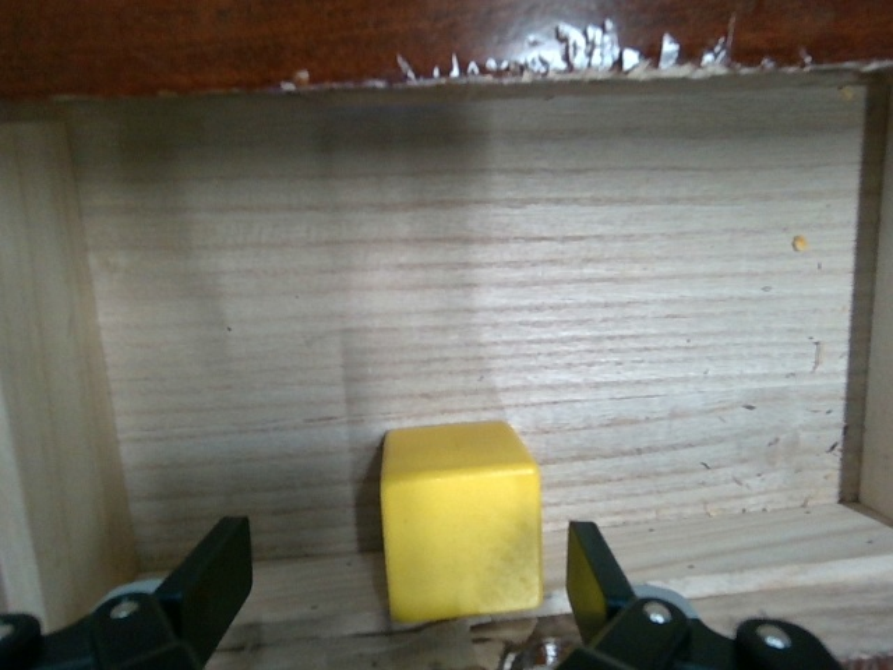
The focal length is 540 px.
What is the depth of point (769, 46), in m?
0.114
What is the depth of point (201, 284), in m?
0.195
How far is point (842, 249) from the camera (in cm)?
21.4
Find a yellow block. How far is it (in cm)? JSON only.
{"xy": [461, 485], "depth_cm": 16.4}
